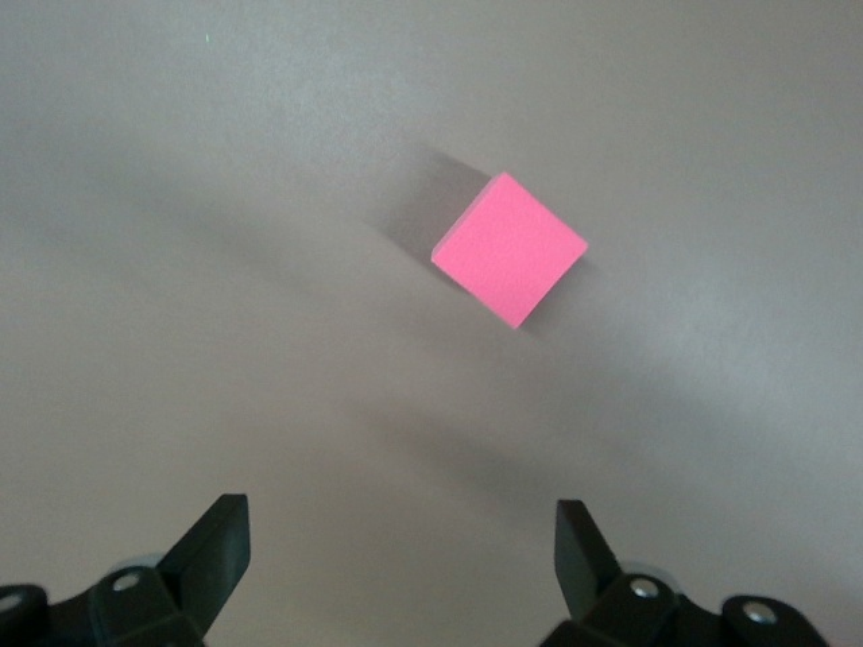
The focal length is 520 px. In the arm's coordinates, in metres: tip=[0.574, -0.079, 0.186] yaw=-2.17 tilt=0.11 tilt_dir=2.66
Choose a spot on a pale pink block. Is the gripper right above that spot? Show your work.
Pale pink block: pixel (507, 250)
Spot straight below the gripper: (416, 366)
Gap right in the picture ~ 0.052 m
Gap up in the picture ~ 0.079 m
Picture right, in the arm's axes = (cos(yaw), sin(yaw)) = (cos(-2.17), sin(-2.17)) = (-0.564, -0.826)
Picture up, in the arm's axes = (-sin(yaw), cos(yaw)) = (0.826, -0.564)
Move = gap right * picture right + gap up * picture up = 0.052 * (-0.564, -0.826) + 0.079 * (0.826, -0.564) = (0.036, -0.088) m
Goal = tip + move = (0.574, -0.079) + (0.036, -0.088) = (0.610, -0.167) m
Length of the move = sqrt(0.036**2 + (-0.088)**2) = 0.095 m
Lined up (within 0.02 m)? 0.095 >= 0.02, so no
